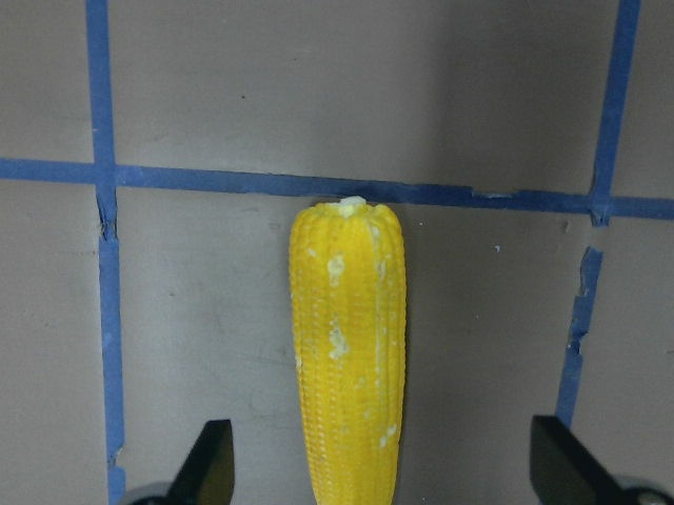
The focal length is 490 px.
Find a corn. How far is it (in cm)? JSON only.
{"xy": [348, 257], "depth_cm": 19.5}
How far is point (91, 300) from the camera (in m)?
0.248
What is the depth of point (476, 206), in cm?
23.7
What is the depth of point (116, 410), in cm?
26.3
